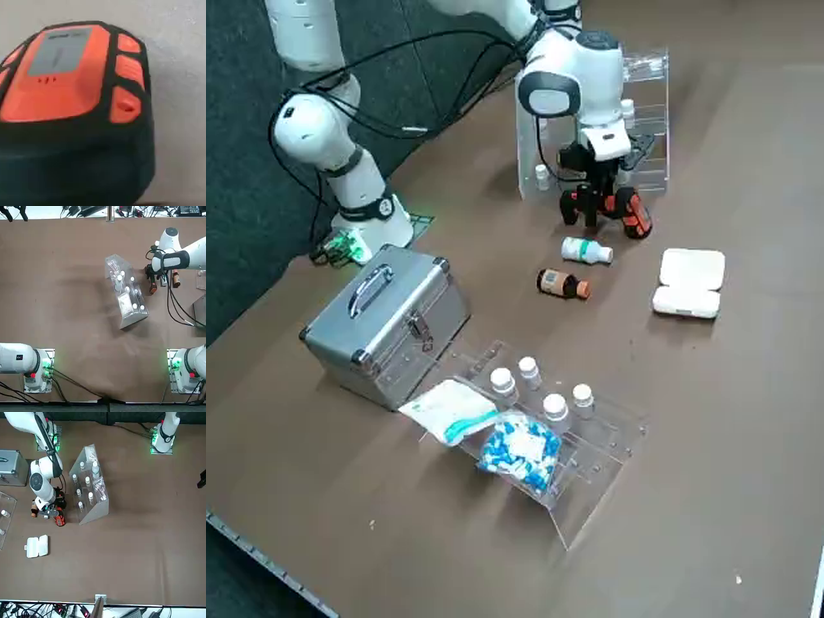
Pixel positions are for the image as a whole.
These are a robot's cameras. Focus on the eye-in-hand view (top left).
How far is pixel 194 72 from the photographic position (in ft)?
0.57

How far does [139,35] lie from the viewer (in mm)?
175

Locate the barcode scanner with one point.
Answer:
(61, 113)

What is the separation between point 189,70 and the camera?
17.5 centimetres

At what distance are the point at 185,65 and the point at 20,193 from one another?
0.12 meters

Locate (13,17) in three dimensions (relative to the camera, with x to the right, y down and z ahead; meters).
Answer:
(-0.048, -0.046, 0.179)

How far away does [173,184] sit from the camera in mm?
185

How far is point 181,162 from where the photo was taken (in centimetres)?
18.3

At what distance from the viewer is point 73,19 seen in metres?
0.18

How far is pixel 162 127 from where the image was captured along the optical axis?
0.18 metres

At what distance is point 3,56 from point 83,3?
5.3 cm

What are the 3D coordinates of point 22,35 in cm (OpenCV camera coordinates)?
(-4.4, -3.6, 18.0)

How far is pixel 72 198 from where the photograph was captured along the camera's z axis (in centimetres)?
8.0
